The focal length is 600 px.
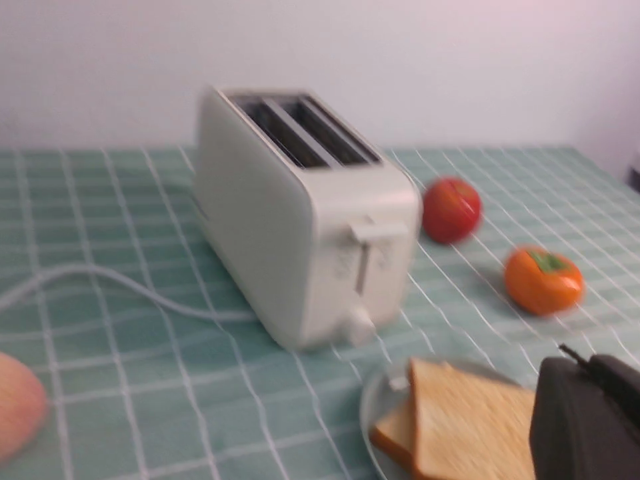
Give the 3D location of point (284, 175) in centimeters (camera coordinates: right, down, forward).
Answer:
(-2.7, -4.9, 46.0)

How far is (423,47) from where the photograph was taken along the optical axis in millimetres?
912

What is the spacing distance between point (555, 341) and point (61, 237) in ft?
1.71

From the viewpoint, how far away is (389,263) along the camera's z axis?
1.711ft

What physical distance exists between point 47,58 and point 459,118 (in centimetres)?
64.4

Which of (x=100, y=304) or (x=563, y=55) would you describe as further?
(x=563, y=55)

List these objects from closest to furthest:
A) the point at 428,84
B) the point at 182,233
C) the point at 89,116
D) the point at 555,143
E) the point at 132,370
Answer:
the point at 132,370 < the point at 182,233 < the point at 89,116 < the point at 428,84 < the point at 555,143

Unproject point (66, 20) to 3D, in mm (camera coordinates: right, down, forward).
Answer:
(-281, -244, 686)

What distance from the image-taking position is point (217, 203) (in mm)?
565

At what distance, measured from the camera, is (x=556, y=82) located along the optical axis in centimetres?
107.6

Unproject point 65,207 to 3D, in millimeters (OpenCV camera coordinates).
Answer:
(-258, -33, 626)

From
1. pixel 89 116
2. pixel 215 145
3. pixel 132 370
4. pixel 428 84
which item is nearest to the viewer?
pixel 132 370

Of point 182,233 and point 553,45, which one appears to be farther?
point 553,45

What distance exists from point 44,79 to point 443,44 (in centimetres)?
56.2

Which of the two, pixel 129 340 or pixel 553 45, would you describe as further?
pixel 553 45

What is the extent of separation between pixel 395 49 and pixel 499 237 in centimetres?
31.8

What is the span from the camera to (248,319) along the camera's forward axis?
54.6cm

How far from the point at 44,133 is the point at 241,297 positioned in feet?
1.19

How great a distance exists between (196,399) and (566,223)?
68.6cm

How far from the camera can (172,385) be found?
0.47 m

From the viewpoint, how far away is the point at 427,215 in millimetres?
735

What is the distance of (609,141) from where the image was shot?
124.2 cm

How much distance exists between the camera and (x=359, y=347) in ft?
1.84
